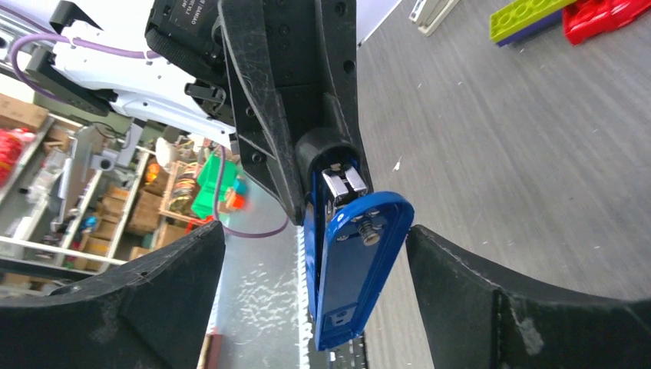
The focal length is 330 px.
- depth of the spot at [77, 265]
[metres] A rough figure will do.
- 3.30 metres
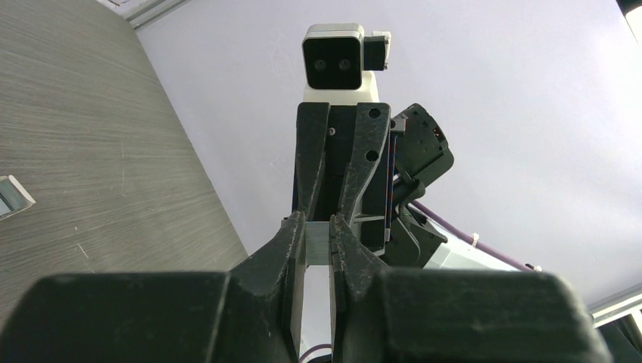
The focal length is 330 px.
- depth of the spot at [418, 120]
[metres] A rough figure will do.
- 0.29 metres
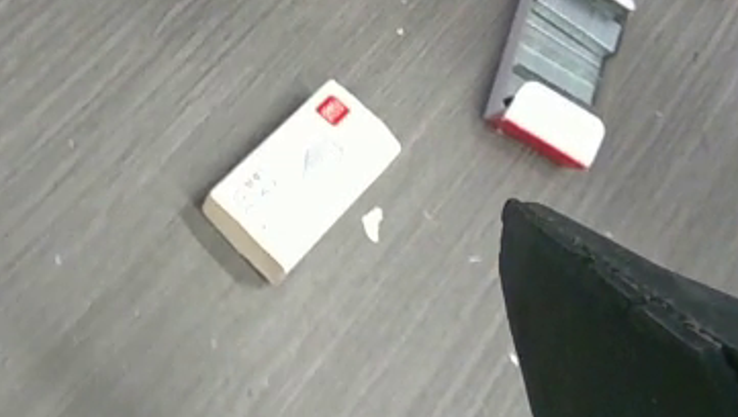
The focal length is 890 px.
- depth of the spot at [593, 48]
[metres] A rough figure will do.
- 0.32 metres
